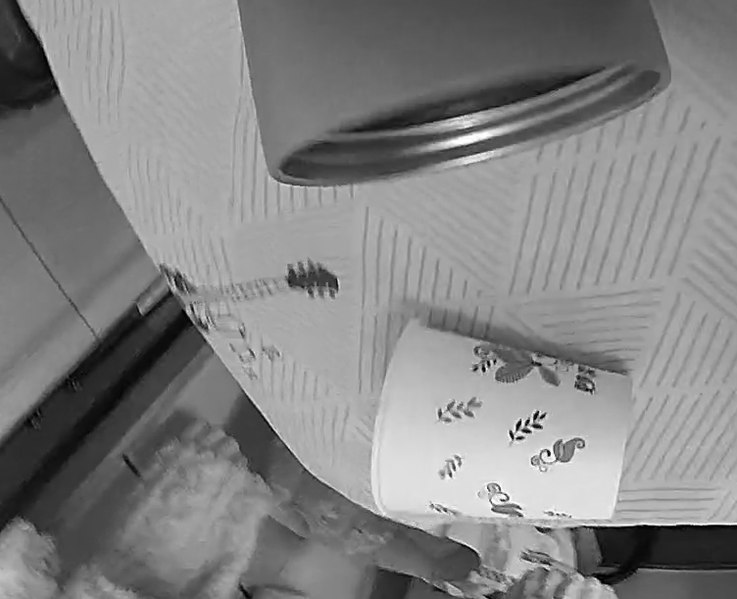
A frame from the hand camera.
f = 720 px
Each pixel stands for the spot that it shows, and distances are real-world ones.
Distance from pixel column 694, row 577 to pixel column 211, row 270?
About 133.9 centimetres.
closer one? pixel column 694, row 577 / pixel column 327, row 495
Pixel column 327, row 495 is the nearer one.
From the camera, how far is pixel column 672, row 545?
Its depth is about 136.1 centimetres.
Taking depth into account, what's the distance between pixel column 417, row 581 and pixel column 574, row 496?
My estimate is 120.2 centimetres.
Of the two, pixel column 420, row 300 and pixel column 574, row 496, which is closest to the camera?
Pixel column 574, row 496, I think.
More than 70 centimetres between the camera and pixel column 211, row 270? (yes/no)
no
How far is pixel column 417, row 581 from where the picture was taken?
That's 132.9 centimetres.
